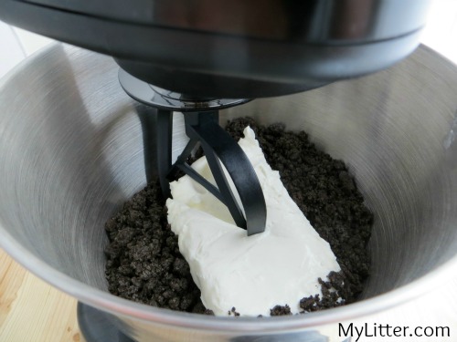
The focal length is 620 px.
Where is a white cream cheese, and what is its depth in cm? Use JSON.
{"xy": [241, 253], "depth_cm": 33.1}
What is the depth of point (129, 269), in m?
0.351
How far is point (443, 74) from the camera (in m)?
0.331
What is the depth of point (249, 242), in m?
0.336
